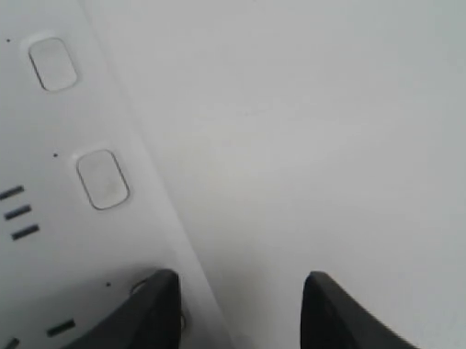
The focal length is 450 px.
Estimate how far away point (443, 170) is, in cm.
16.9
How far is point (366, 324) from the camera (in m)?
0.089
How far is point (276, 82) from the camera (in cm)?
17.3
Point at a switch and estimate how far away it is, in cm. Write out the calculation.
Pixel: (49, 55)
Edge pixels: (43, 40), (62, 89)
Size in pixels = √((62 − 43)² + (89 − 40)²) = 53 px
Physical size ≈ 1.7 cm
Depth = focal length × physical size ÷ size in pixels = 450 × 1.7 ÷ 53 = 14.4 cm
